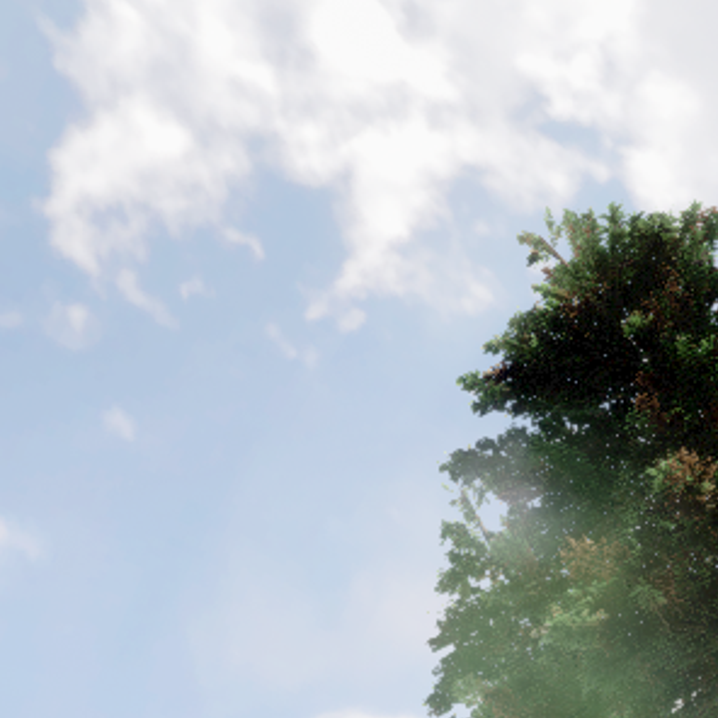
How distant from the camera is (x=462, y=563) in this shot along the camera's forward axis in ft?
48.6

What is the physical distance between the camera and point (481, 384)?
7.03 metres

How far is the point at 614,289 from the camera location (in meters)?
5.90

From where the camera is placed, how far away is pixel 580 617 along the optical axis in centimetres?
371

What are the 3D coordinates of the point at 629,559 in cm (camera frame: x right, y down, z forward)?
(137, 101, 370)

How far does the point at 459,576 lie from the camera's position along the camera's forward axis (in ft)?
48.6

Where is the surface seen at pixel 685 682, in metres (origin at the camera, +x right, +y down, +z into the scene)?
(2.49, 2.47, 5.51)

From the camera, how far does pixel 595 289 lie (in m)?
5.67

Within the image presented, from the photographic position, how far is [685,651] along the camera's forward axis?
400 centimetres

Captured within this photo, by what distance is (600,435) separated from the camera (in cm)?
638

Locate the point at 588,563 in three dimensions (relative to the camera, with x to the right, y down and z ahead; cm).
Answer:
(123, 110, 395)

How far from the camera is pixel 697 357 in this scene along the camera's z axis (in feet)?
14.6
